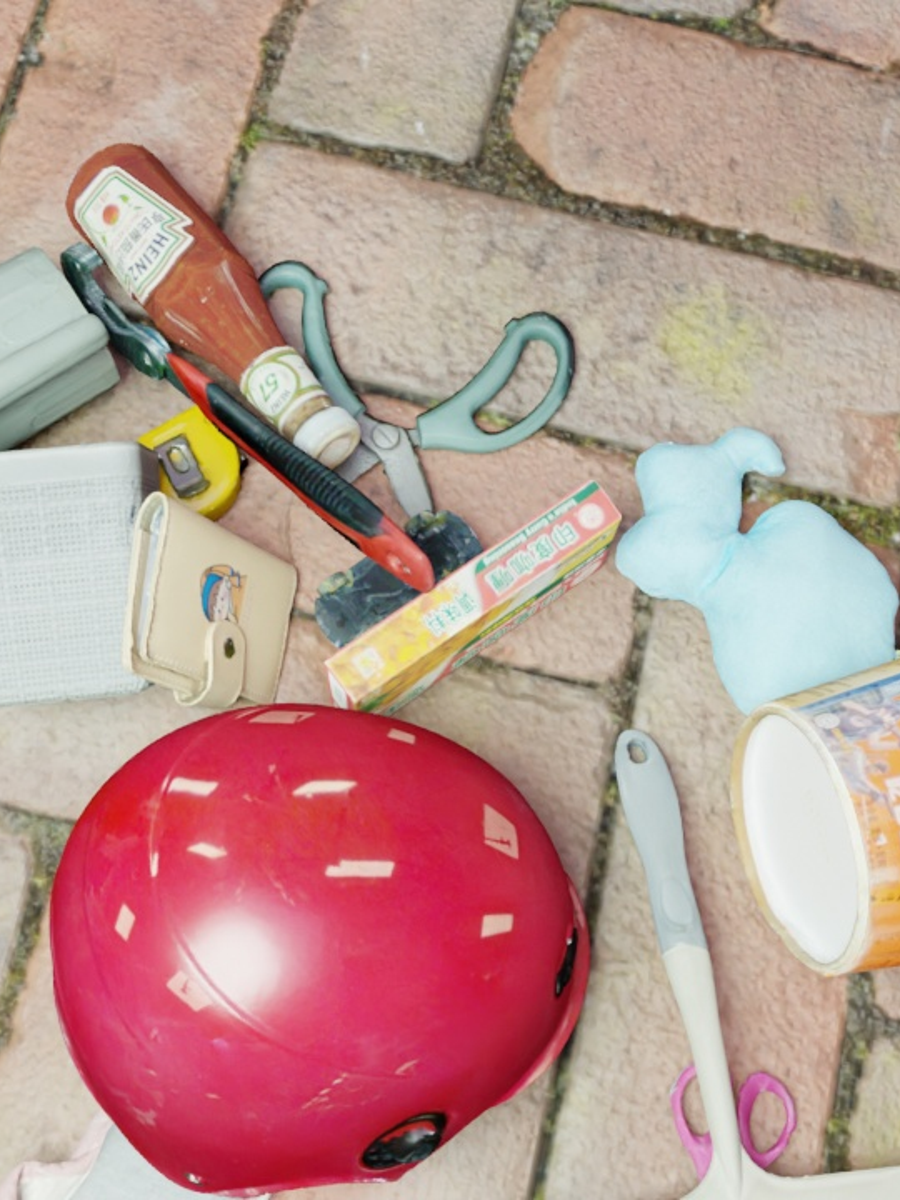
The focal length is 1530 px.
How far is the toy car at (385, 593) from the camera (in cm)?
76.4
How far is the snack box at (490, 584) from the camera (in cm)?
73.9
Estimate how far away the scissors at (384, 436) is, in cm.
80.7
